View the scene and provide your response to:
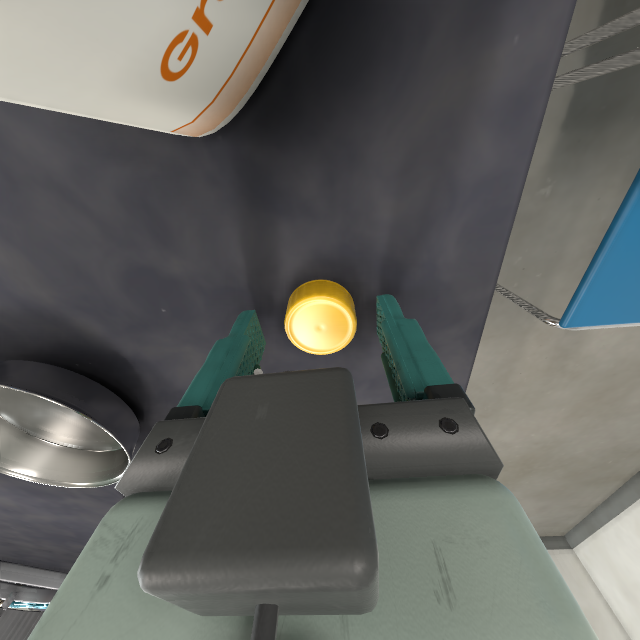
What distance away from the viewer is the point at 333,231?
5.60 inches

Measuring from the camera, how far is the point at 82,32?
0.128ft

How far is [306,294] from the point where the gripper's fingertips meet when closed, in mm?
22

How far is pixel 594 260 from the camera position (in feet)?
1.503

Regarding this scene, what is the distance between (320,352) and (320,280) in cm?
4.8

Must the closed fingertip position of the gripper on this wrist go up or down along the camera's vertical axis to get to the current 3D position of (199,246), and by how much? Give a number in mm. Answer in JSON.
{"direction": "up", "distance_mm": 46}

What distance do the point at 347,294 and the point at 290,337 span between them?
0.153 feet

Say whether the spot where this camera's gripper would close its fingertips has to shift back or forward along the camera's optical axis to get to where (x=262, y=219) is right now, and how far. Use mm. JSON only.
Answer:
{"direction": "back", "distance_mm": 19}

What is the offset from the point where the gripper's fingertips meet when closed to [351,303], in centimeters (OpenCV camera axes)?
(2.2, -1.1, -0.3)

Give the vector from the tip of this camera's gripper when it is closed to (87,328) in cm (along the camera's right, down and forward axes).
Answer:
(-17.5, 0.6, 2.5)

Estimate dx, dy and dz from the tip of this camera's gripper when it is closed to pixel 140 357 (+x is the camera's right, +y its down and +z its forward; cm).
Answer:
(-14.6, 3.0, 4.0)

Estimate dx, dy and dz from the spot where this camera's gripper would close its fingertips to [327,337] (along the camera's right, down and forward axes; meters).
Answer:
(0.006, 0.011, -0.001)

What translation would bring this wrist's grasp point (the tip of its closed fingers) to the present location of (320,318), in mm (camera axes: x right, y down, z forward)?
(2, -1, -9)

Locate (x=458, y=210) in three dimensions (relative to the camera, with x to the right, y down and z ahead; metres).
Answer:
(0.078, -0.061, 0.135)

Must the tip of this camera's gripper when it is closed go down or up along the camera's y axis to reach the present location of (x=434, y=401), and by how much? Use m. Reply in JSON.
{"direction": "down", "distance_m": 0.023}

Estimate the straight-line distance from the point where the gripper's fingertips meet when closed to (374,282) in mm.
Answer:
45

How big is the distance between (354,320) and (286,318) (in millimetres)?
42

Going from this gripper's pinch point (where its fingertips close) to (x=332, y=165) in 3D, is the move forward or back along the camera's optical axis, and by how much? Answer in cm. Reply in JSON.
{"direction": "back", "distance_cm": 3.4}

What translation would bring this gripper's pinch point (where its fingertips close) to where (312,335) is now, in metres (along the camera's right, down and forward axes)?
(-0.003, 0.010, -0.001)

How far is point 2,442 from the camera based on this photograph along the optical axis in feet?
0.737
